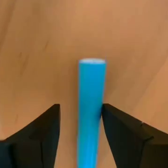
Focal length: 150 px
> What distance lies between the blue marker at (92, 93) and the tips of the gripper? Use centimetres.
Around 1.7 cm, I'd say.
